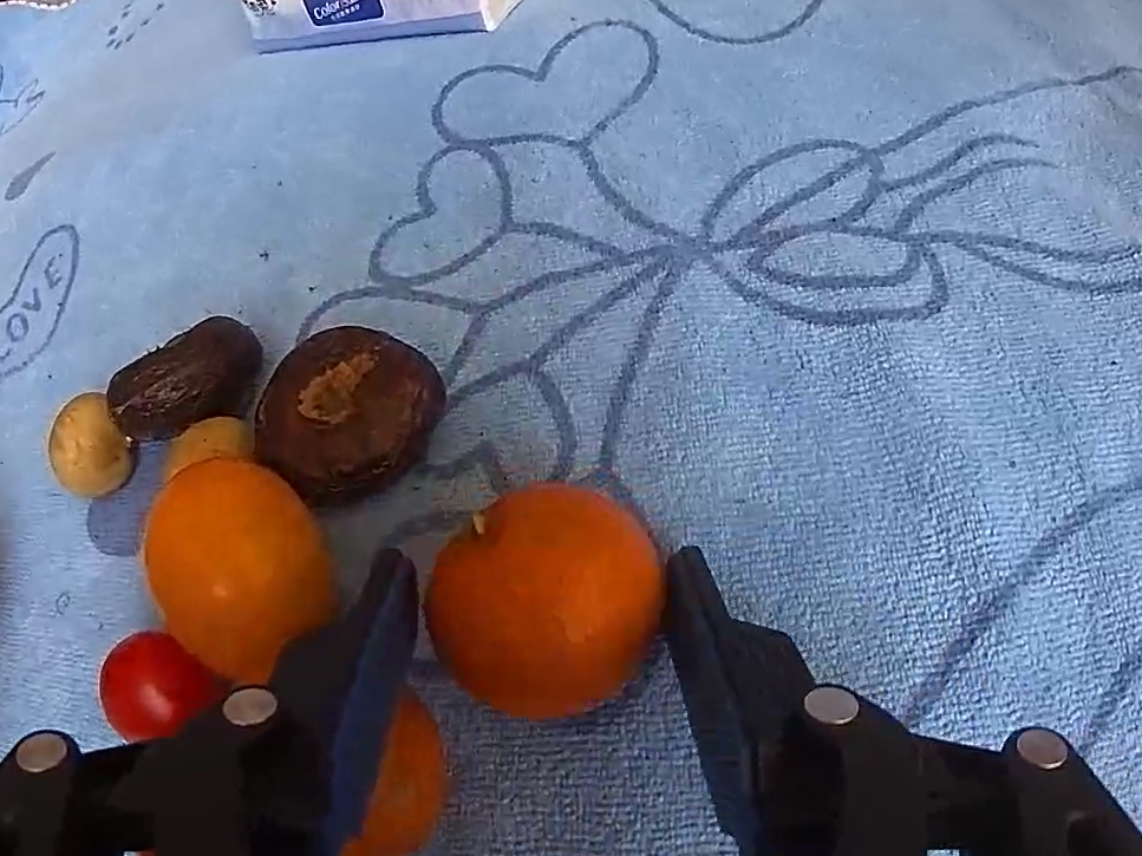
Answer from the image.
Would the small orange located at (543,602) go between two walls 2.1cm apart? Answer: No
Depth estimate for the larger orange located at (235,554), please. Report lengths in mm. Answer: 118mm
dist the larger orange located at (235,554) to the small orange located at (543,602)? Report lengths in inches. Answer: 2.2in
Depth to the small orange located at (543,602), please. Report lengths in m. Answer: 0.101m
